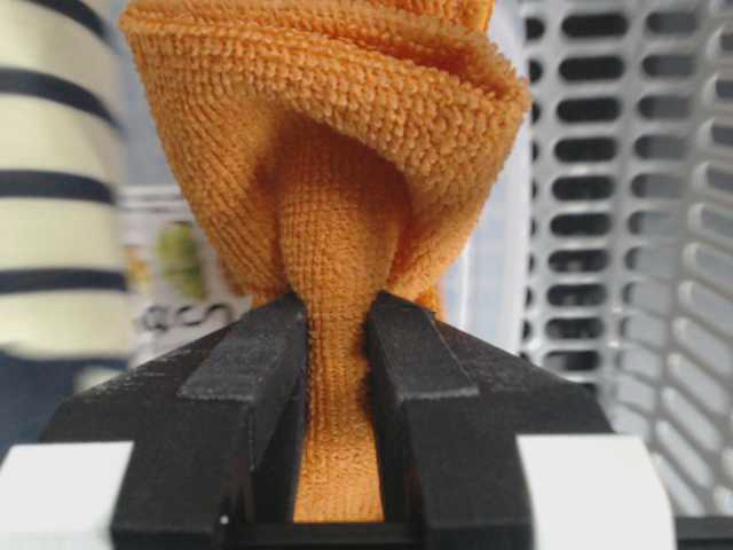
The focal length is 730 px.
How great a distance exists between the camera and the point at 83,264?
0.162 m

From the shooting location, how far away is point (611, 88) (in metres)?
0.244

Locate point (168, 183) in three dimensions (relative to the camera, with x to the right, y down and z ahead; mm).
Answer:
(-47, -22, 184)

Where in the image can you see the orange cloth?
[333, 150]

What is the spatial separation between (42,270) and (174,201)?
0.041 metres

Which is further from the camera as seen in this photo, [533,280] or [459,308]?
[533,280]

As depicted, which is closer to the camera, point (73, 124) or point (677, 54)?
point (73, 124)

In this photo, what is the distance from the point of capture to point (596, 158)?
26.0cm

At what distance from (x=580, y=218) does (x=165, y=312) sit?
0.156m

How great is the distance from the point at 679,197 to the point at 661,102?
34 millimetres

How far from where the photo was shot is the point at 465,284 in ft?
0.620

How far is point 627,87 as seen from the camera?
244mm

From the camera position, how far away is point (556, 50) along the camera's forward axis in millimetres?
237

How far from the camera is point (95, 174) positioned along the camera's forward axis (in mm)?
165

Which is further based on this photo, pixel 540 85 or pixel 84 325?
pixel 540 85

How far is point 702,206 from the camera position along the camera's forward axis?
0.807 feet

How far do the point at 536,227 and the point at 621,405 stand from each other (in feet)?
0.277

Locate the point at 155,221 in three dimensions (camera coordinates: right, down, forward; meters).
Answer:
(-0.051, -0.012, 0.186)
